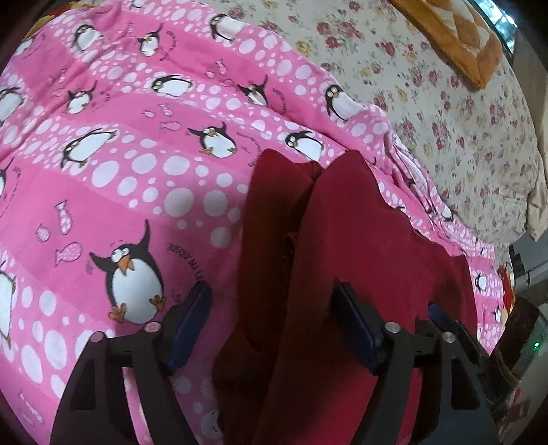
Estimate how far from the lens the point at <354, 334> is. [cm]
Around 7.9 centimeters
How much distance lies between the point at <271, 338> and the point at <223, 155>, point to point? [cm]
Around 14.5 centimeters
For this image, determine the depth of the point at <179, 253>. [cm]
Around 11.4 centimeters
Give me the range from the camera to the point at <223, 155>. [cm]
Around 17.0 centimeters
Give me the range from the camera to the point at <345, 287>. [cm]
Around 10.0 centimeters
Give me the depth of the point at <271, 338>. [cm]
Around 10.3 centimeters
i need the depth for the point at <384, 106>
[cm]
Around 24.7 centimeters
